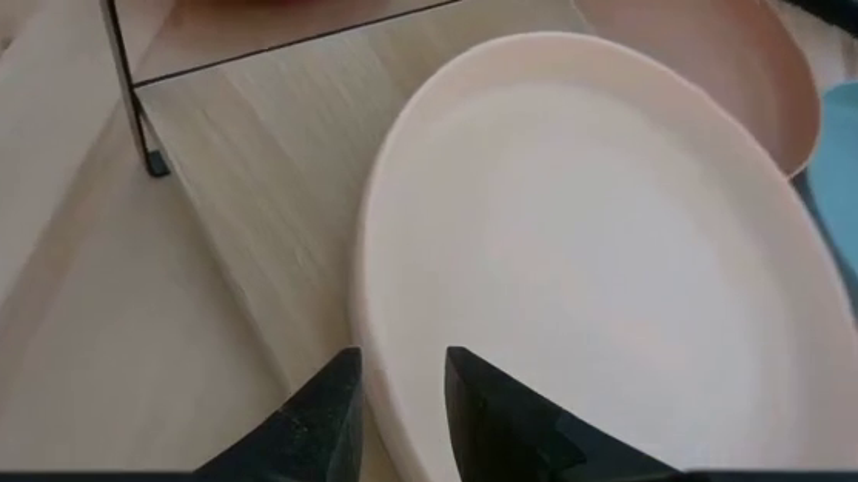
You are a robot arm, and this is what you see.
In the wrist camera image, the vertical offset of the cream plate at column 630, row 199 from the gripper's pointing line is 0.020m up.
Along its own axes, the gripper should go toward the light blue plate at column 832, row 171 by 0.270m to the right and 0.012m up.
The arm's lateral step to align the jaws with the cream plate at column 630, row 199 is 0.087m to the right.
